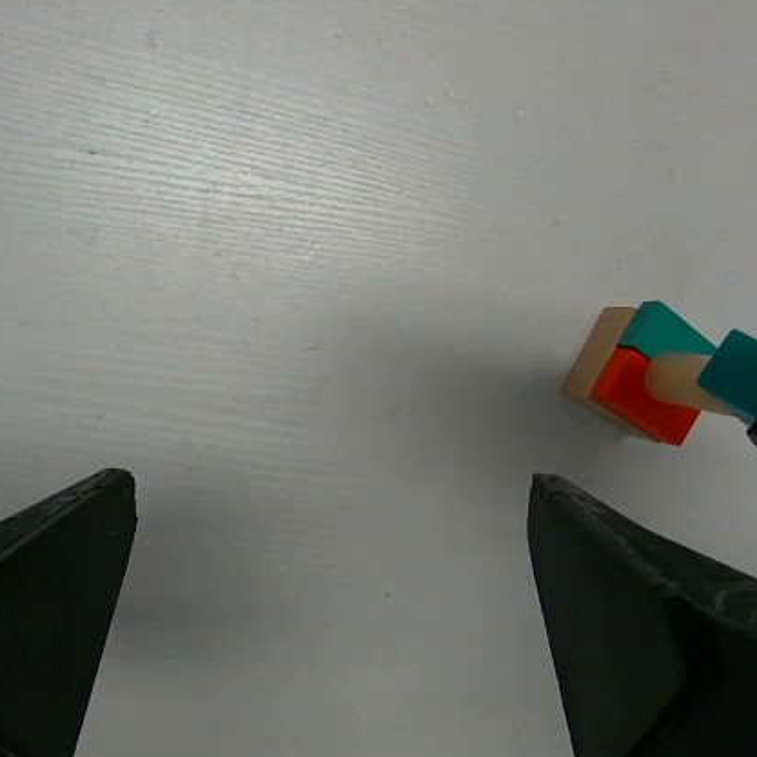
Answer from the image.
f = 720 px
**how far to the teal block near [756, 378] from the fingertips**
7.7 in

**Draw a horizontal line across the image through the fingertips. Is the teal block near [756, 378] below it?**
no

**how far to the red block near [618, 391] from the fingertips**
8.8 in

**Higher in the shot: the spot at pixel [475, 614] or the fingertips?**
the fingertips

